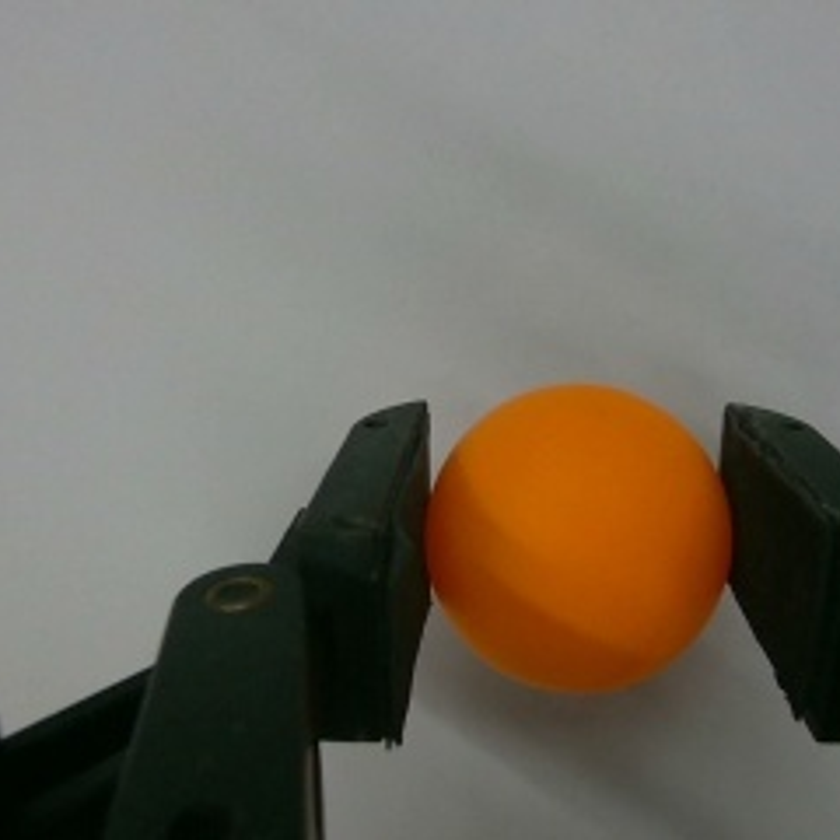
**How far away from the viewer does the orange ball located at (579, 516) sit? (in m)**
0.079 m

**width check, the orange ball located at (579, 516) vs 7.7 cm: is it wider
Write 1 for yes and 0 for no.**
0

